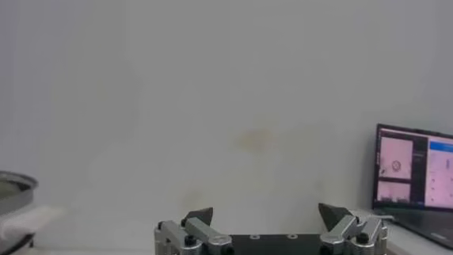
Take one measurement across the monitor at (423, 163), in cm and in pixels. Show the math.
True span ≈ 23.0 cm
Edge pixels: (421, 207), (425, 130)
Span in the image = √((425 - 421)² + (207 - 130)²) = 77 px
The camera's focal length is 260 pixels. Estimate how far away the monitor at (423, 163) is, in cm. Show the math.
Distance from the camera = focal length × true span / span in the image = 260 × 23.0 / 77 = 77.7 cm
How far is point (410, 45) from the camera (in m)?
0.794
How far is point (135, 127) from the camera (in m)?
0.669
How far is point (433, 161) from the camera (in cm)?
79.0
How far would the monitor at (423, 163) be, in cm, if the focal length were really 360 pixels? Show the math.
Distance from the camera = focal length × true span / span in the image = 360 × 23.0 / 77 = 107.5 cm
